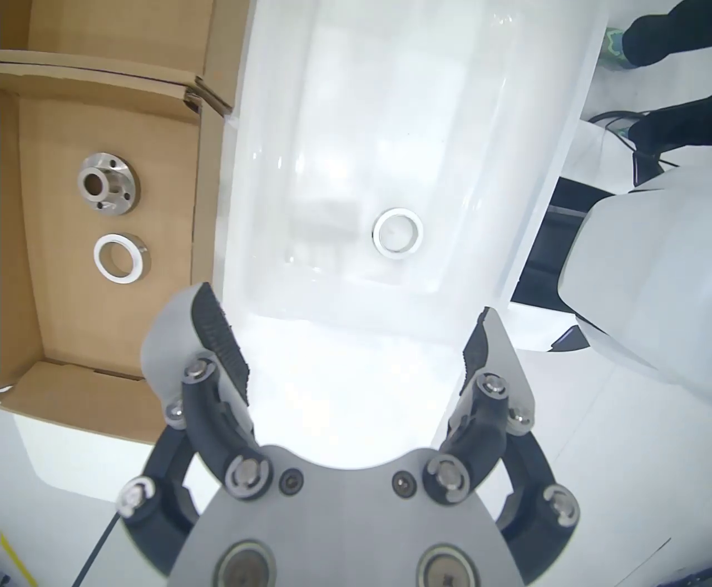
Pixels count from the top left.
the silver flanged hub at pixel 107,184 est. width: 0.048 meters
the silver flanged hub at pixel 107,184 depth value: 0.219 meters
